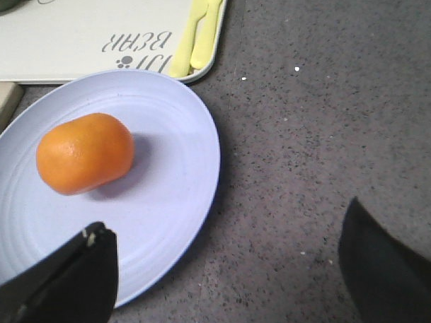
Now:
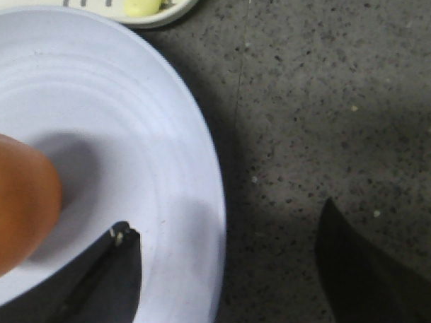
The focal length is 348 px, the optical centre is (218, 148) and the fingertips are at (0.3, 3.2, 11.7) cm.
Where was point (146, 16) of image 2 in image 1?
[181, 77]
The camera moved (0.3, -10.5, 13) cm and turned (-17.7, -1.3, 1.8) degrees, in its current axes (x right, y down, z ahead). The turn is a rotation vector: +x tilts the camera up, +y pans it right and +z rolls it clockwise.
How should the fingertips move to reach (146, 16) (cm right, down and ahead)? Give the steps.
Same point in image 1: (181, 77)
Lens distortion: small
Corrected for the turn = (181, 77) rotated by (17.7, 1.3, -1.8) degrees = (181, -45)
Shift in y = -45 - 16 = -61 px
Pixels from centre = -45 - 148 = -193 px
Depth = (focal length · move down - pixels from centre · move ahead) / shift = (348 · (-10.5) - (-193) · 13) / (-61) = (-3654 - (-2509)) / (-61) = -1145 / (-61) = 18.8 cm
Right of the camera = (x - centre x) · depth / focal length = (146 - 218) · 18.8 / 348 = -3.9 cm
Down from the camera = (y - centre y) · depth / focal length = (16 - 148) · 18.8 / 348 = -7.1 cm
From the fingertips = (right, down, depth) - fingertips = (-3.9, -7.1, 18.8) - (0.3, 3.2, 11.7) = (-4.2, -10.3, 7.1) cm
Between the fingers? no
